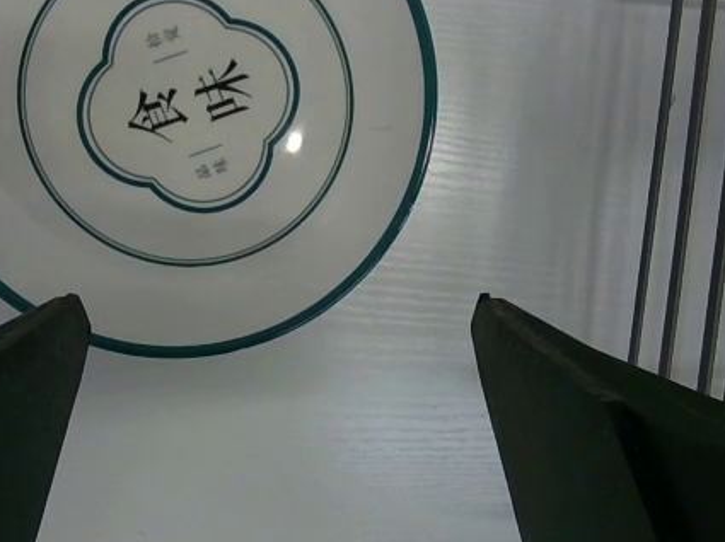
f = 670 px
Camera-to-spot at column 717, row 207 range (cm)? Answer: 27.6 centimetres
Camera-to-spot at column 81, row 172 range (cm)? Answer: 22.5 centimetres
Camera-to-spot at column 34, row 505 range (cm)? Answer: 11.8 centimetres
